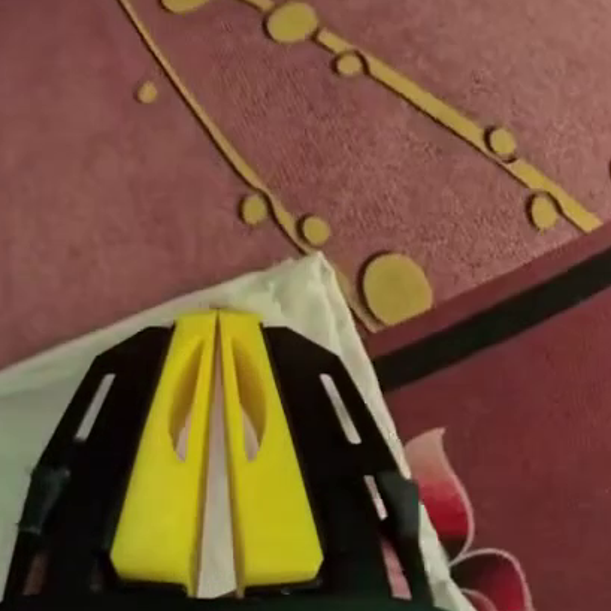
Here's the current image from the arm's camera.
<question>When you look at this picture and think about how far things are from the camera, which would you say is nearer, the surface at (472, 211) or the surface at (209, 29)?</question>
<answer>surface at (472, 211)</answer>
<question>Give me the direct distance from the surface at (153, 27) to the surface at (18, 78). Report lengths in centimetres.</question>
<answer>17.5</answer>
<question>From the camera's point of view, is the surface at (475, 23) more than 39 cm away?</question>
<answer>No</answer>
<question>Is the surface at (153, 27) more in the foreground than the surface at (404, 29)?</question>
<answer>No</answer>
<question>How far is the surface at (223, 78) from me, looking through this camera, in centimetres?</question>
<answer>29.3</answer>
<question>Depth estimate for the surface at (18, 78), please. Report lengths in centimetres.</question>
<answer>34.6</answer>
